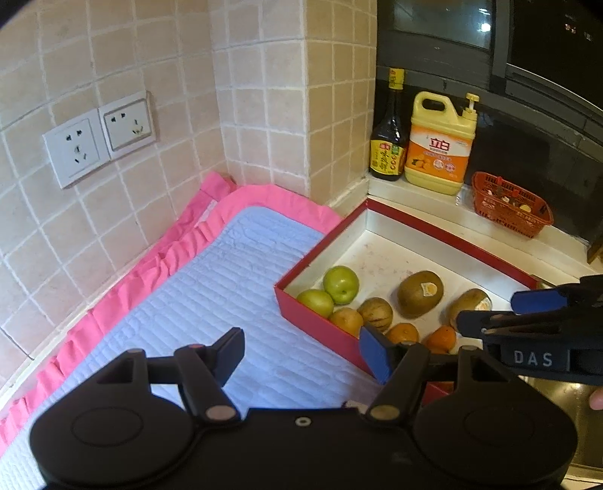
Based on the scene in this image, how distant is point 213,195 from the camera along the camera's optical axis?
1.650 ft

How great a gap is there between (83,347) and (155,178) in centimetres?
29.5

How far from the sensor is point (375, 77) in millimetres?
499

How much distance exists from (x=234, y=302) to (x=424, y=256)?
305 millimetres

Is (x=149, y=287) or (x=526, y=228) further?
(x=526, y=228)

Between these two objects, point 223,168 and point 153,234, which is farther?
point 223,168

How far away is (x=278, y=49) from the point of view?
321mm

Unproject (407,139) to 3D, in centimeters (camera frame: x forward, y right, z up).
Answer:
(55.9, 23.7, 28.2)

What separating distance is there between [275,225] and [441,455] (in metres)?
0.449

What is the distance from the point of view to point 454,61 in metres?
0.416

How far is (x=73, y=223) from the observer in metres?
0.302

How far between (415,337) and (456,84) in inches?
20.91

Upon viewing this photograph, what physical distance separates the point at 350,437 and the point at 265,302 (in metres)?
0.346

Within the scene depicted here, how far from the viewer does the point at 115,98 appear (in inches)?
11.02

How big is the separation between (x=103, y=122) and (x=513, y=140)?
770 mm

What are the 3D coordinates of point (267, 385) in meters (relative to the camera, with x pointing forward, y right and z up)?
(0.305, -0.041, -0.141)

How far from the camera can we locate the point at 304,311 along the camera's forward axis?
0.318 meters

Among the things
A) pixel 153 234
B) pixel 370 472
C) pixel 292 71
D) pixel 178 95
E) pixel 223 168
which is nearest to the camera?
pixel 370 472

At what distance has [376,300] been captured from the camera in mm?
338

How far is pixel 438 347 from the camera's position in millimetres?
297

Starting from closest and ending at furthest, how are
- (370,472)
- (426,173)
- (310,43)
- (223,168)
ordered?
(370,472), (310,43), (223,168), (426,173)

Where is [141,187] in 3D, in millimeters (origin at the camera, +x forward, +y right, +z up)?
(388, -261, 125)
